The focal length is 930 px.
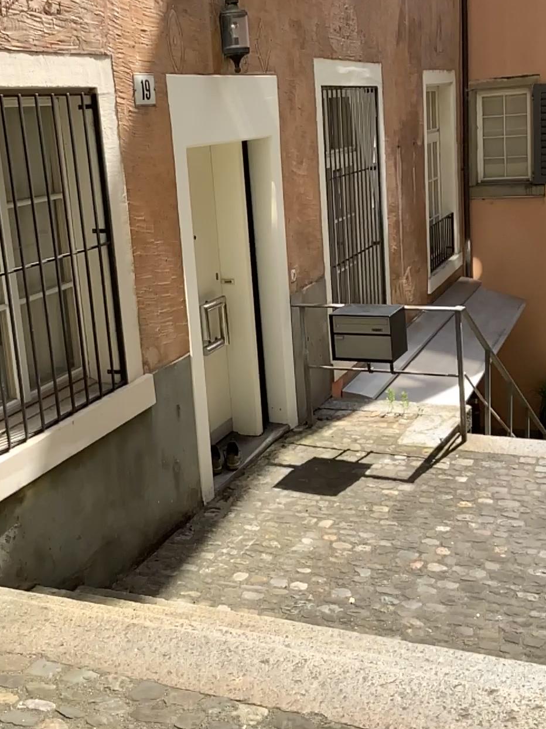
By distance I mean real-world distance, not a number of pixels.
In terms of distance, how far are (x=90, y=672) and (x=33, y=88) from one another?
2510 mm

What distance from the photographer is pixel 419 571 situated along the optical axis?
449cm

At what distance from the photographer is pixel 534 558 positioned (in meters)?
4.57

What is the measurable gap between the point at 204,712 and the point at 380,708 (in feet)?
1.51

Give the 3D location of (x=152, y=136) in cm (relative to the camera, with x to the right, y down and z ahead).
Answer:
(-62, -116, 469)

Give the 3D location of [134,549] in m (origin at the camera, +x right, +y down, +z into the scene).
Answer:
(-0.70, 0.94, 4.81)

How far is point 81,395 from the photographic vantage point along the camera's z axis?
178 inches

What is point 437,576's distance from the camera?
4.43 m

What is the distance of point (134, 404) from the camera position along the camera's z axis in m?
4.60

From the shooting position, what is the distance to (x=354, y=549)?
476 cm

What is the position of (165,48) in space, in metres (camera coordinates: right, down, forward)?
(-0.56, -1.65, 4.76)

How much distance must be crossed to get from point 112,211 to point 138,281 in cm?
38

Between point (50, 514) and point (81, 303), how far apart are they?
1.11 meters

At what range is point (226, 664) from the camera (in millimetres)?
2728

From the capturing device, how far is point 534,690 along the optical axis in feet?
8.45

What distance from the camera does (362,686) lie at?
2596 millimetres
